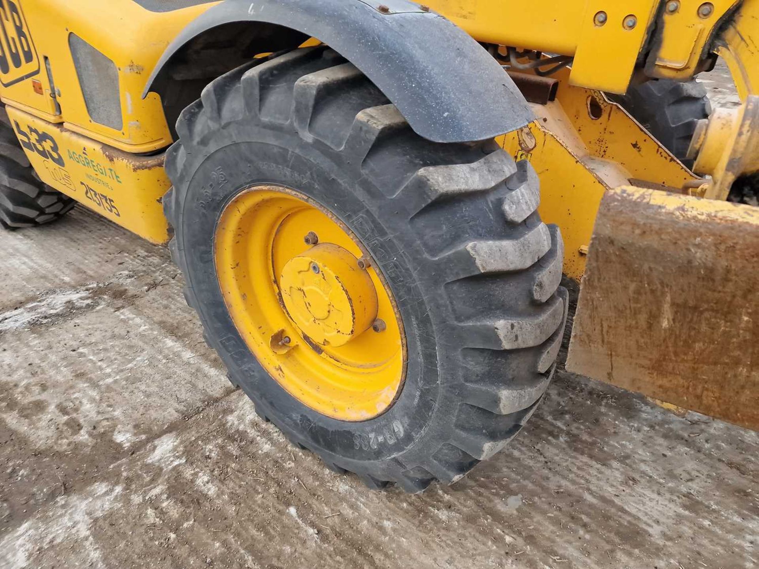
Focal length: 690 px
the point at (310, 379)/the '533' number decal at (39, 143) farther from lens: '533' number decal at (39, 143)
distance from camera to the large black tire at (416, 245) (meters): 1.78
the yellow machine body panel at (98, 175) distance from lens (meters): 2.76
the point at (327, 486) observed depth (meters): 2.39
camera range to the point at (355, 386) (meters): 2.34
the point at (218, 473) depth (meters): 2.43
